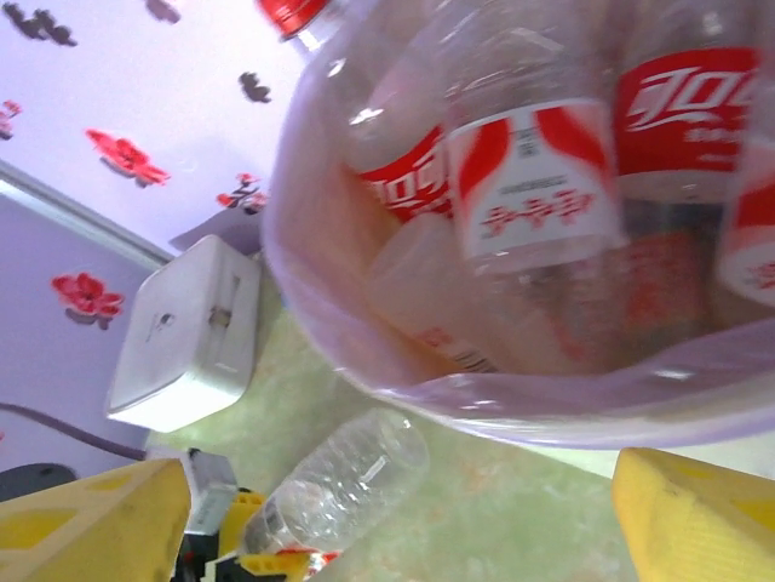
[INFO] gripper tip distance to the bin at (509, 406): 30mm.
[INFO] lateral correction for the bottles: Right.
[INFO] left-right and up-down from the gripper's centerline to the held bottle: Left 35mm and down 200mm.
